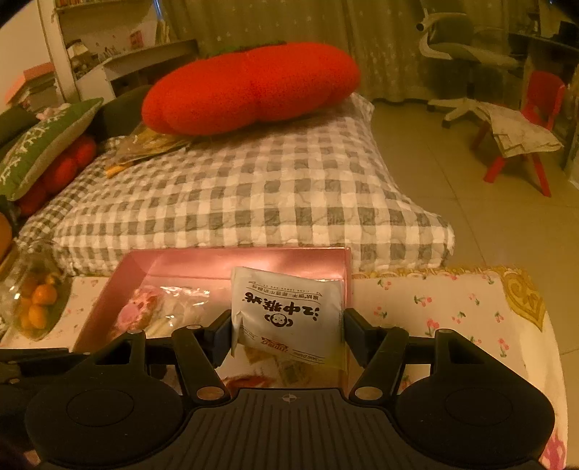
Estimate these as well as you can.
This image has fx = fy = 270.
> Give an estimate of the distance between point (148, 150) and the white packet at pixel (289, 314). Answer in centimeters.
43.6 centimeters.
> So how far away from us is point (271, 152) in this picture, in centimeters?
32.2 centimeters.
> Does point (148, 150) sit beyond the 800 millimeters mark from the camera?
No.
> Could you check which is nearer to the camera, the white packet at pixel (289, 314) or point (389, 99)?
The white packet at pixel (289, 314).
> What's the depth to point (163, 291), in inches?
10.5 inches.
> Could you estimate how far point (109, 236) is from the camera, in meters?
0.308 meters.
